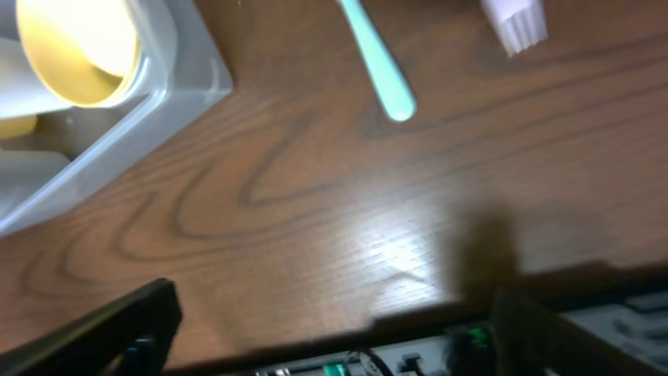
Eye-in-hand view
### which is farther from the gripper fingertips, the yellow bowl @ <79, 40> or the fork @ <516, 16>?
yellow bowl

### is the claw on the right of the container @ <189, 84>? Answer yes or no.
Yes

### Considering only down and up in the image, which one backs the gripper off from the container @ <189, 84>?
down

